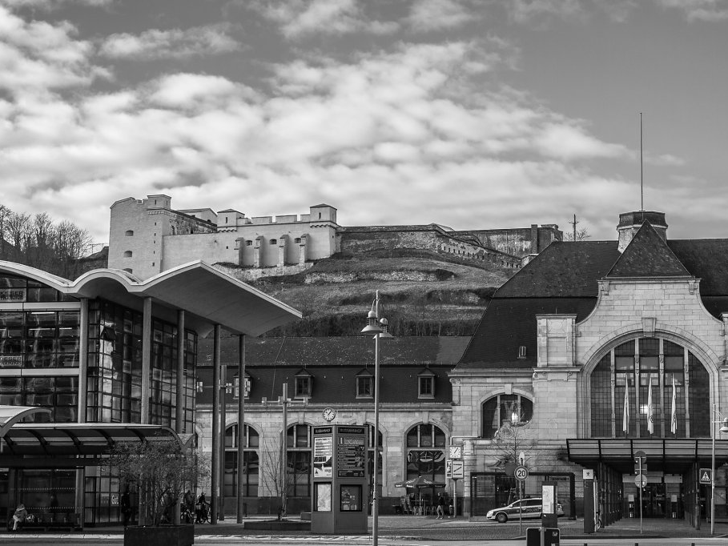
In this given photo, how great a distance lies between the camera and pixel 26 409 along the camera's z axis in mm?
49327

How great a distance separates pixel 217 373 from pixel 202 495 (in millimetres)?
5857

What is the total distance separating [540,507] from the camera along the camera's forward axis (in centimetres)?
6051

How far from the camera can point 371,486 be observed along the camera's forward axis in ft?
254

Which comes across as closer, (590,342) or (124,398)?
(124,398)

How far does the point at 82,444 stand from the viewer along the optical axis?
171 ft

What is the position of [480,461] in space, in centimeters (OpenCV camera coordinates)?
(632, 1019, 7140)

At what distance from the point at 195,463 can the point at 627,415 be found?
31.2 m

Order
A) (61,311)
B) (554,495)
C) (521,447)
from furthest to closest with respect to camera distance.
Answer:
(521,447)
(61,311)
(554,495)

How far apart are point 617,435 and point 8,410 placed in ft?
113

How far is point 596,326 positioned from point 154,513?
113 ft

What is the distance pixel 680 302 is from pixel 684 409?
5.85 metres

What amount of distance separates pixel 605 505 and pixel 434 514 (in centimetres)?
2318

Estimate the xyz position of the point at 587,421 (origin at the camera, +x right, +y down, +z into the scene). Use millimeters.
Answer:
(12126, 8062, 71678)

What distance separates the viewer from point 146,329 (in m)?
55.7

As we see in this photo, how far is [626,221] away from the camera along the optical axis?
79.5 metres

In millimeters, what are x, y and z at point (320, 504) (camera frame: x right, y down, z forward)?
(-1543, 8275, 47198)

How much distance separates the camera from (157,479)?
46263 mm

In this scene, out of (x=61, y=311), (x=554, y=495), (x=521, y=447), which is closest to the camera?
(x=554, y=495)

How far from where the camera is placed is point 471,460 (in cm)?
7159

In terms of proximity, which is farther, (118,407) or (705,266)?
(705,266)

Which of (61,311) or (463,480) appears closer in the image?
(61,311)

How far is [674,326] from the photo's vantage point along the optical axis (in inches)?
2821
